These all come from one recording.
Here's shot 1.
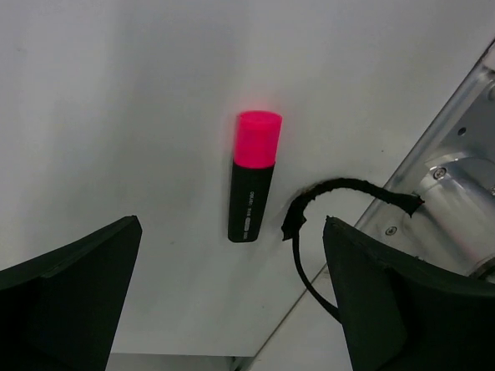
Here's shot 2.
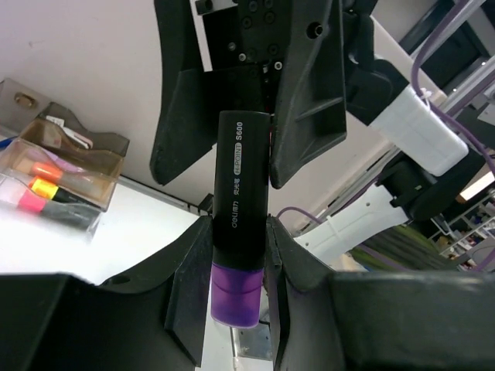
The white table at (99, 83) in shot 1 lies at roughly 175 millimeters from the camera.
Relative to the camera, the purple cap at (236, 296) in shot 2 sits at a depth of 141 millimeters.
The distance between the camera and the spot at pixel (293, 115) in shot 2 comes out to 144 millimeters.
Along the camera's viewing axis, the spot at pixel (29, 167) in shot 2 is 510 millimeters out.
